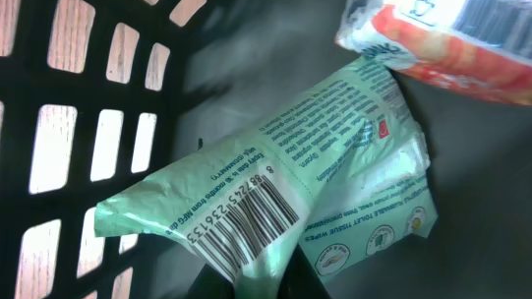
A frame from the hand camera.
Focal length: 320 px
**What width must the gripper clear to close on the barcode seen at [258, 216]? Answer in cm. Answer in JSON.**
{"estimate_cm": 1.3}

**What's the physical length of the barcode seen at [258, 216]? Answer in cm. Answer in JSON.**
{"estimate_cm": 2.2}

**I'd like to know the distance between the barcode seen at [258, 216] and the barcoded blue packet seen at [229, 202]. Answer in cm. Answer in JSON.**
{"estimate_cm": 0.7}

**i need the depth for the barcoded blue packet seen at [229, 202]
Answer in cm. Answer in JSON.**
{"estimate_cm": 7.1}

